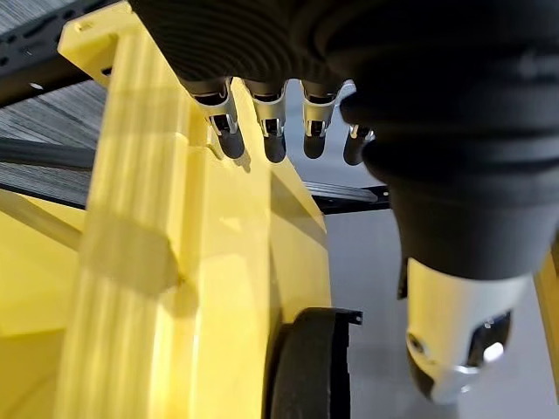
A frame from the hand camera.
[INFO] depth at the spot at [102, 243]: 0.129 meters
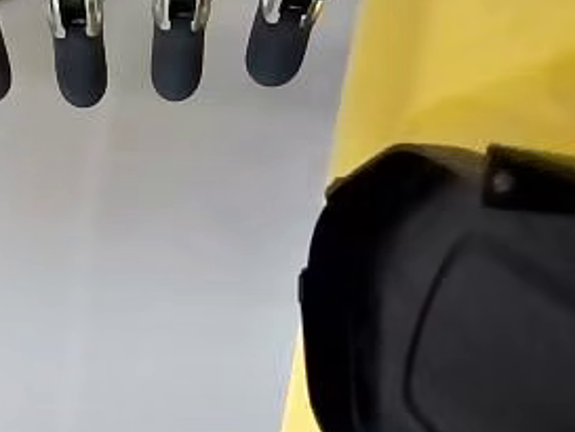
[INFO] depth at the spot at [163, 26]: 0.175 meters
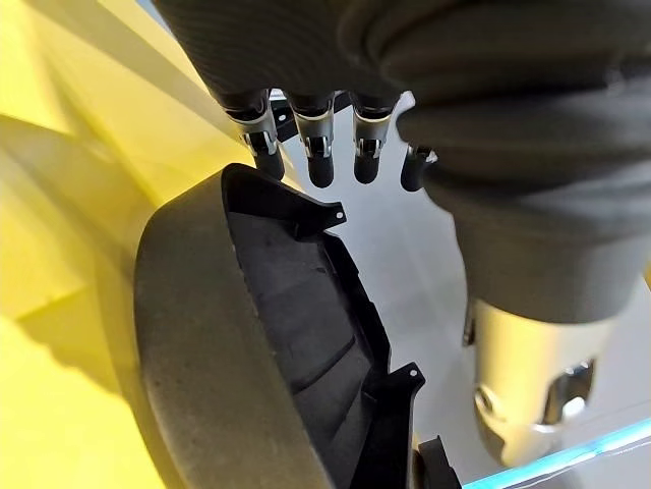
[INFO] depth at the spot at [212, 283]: 0.079 meters
